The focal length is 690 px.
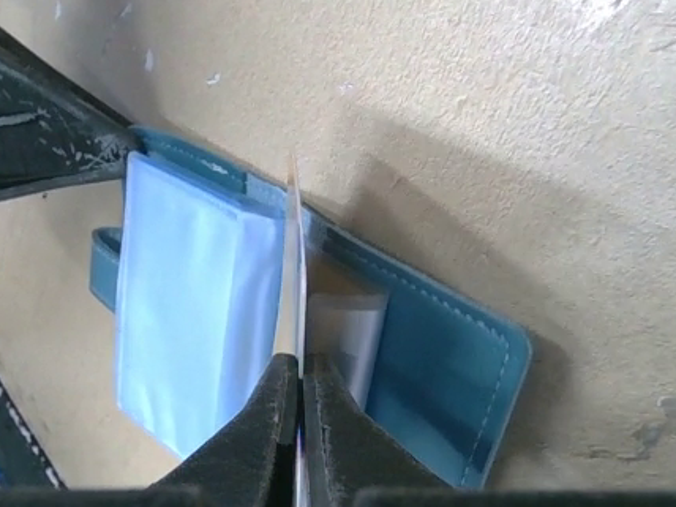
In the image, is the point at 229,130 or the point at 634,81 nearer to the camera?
the point at 634,81

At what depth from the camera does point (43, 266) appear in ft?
1.049

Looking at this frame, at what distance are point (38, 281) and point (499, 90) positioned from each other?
262mm

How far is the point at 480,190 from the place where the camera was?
0.146m

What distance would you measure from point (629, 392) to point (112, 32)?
20.4cm

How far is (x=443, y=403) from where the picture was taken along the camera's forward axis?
0.149 metres

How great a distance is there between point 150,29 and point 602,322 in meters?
0.170

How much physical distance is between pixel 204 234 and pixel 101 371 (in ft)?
0.435

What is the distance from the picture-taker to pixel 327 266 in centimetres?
17.1

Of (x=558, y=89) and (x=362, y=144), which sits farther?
(x=362, y=144)

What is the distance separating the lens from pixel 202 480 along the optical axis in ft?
0.258

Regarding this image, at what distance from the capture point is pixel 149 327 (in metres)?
0.208

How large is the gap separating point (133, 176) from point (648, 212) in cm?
14.6

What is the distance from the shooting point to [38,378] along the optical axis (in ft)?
1.137

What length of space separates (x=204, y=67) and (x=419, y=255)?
0.095 m

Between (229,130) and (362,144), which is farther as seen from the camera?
(229,130)

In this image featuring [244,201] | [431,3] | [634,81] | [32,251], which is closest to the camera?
[634,81]

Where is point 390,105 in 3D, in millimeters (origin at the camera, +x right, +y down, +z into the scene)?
(12, -34, 160)

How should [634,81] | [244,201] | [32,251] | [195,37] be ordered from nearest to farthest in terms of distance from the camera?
1. [634,81]
2. [244,201]
3. [195,37]
4. [32,251]

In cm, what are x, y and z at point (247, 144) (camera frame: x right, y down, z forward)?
(-2.6, -3.1, 19.8)

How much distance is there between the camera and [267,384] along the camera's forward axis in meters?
0.120

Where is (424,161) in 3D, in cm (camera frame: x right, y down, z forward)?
(1.9, -2.0, 15.6)

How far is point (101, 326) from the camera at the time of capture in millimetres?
284
